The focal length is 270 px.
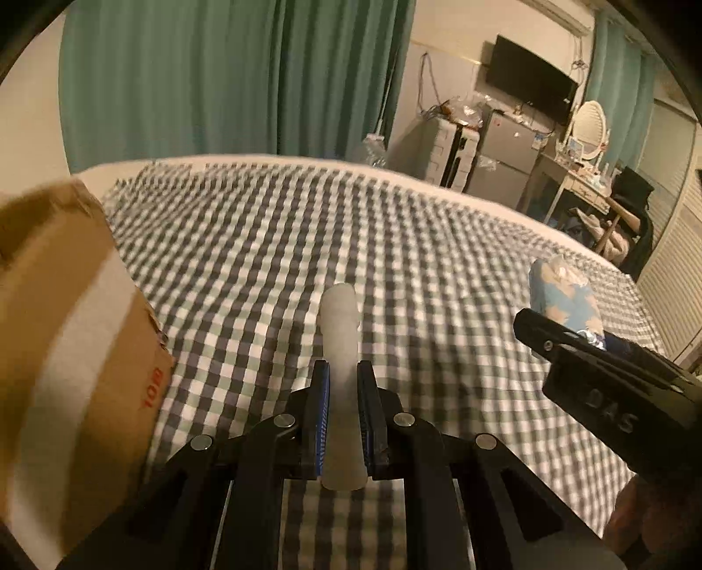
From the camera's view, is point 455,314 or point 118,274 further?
point 455,314

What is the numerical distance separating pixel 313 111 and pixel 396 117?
0.594 meters

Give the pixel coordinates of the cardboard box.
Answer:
(66, 329)

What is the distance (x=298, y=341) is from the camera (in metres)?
0.201

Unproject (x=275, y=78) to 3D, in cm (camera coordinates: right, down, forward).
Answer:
(-45.4, -154.8, 137.3)

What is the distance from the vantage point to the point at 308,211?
1.001 feet

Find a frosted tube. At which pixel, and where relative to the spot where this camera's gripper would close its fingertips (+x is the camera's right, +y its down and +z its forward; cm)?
[340,333], offset (0.0, -1.7, 0.7)

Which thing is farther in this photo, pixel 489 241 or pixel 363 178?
pixel 363 178

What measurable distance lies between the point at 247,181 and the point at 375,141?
1.203m

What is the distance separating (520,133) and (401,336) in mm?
1692

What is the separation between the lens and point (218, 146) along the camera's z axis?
112.0 centimetres

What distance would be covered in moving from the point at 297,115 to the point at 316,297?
197.1 centimetres

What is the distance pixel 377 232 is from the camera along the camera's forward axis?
0.974 feet

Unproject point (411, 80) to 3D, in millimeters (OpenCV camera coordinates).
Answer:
(473, -1462, 1302)

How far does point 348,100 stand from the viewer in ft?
4.954

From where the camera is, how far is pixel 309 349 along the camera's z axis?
0.197 meters

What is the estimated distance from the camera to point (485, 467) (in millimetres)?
56

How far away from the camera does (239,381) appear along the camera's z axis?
17.4 centimetres
